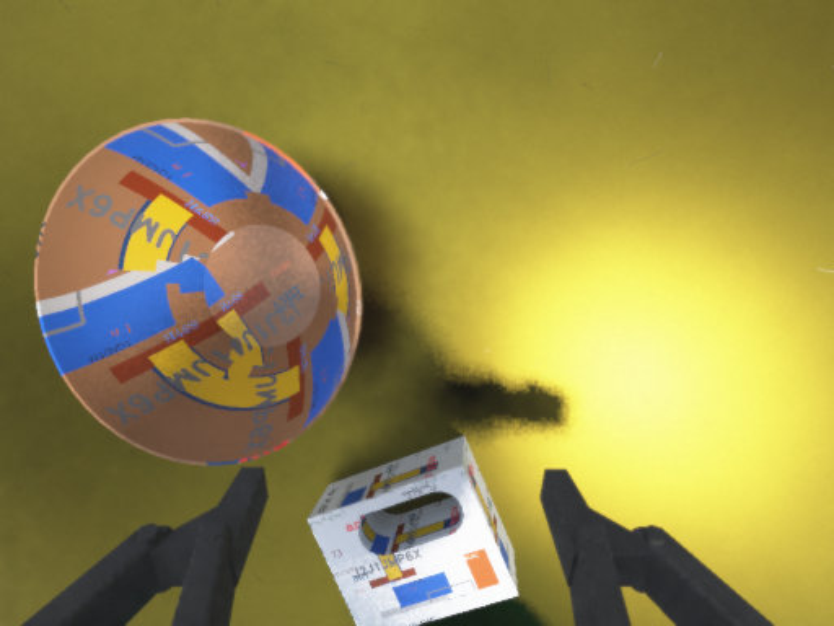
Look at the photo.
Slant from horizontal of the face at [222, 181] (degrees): 56 deg
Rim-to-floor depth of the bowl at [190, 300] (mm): 46 millimeters
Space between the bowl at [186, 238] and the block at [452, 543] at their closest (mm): 39 millimeters
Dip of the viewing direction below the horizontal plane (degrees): 79 deg
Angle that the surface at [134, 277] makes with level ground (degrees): 56 deg
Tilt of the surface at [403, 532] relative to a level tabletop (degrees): 90 deg
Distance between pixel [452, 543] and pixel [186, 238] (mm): 147 millimeters
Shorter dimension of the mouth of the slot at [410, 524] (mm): 17 millimeters
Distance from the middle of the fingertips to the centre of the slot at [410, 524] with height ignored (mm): 28 millimeters
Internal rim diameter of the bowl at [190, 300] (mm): 101 millimeters
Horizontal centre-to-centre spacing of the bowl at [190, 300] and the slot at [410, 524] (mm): 102 millimeters
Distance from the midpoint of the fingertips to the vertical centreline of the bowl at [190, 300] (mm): 83 millimeters
